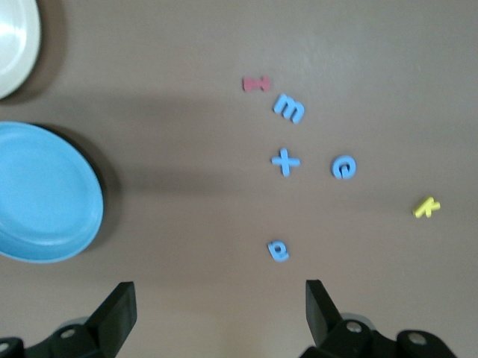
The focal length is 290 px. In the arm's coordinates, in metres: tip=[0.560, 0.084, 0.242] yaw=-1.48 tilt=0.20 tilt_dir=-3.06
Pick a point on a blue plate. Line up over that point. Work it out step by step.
Blue plate: at (50, 190)
Where the gripper would land: (231, 168)
Gap right in the image ≈ -0.250 m
Gap up in the image ≈ -0.025 m
Image right, in the arm's axes = (cos(yaw), sin(yaw)) = (cos(-1.48), sin(-1.48)) = (0.091, -0.996)
Image up, in the arm's axes = (-sin(yaw), cos(yaw)) = (0.996, 0.091)
Move = gap right × image right + gap up × image up = -0.250 × (0.091, -0.996) + (-0.025) × (0.996, 0.091) = (-0.048, 0.247) m
Goal = tip + move = (0.560, 0.084) + (-0.048, 0.247) = (0.512, 0.331) m
Distance to move = √((-0.048)² + 0.247²) = 0.252 m
Lined up before moving (within 0.02 m)? 0.252 ≥ 0.02, so no
